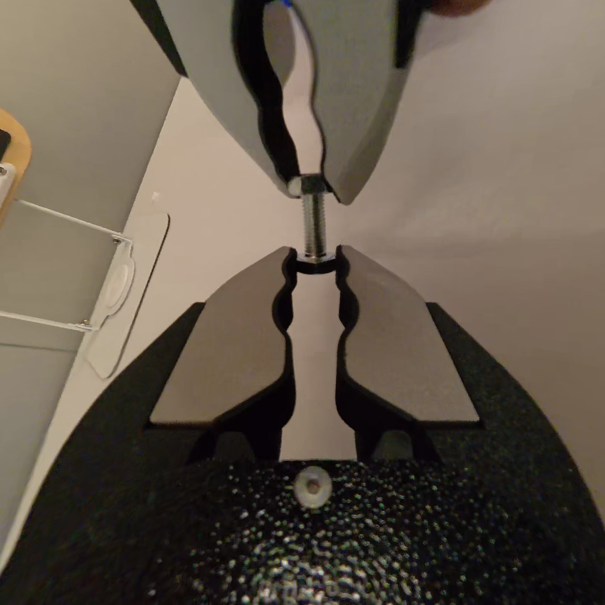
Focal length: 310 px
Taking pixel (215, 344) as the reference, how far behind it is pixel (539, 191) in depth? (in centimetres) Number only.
4.2
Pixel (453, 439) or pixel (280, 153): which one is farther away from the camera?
pixel (280, 153)
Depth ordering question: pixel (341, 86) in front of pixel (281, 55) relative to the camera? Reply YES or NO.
YES
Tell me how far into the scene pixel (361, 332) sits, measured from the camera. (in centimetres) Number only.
8.6
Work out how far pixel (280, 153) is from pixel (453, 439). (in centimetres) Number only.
10.3
